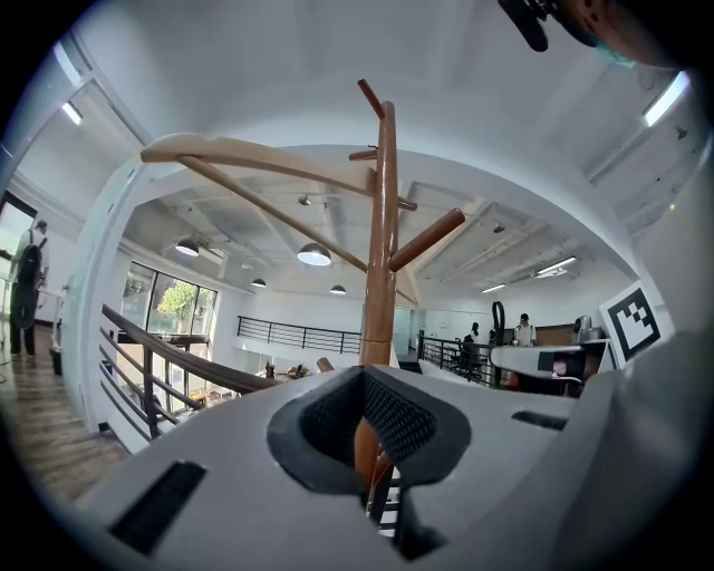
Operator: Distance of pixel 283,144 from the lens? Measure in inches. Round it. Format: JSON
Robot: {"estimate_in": 31}
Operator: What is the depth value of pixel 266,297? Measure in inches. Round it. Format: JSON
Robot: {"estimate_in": 241}
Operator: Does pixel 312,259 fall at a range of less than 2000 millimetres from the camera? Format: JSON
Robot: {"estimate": false}
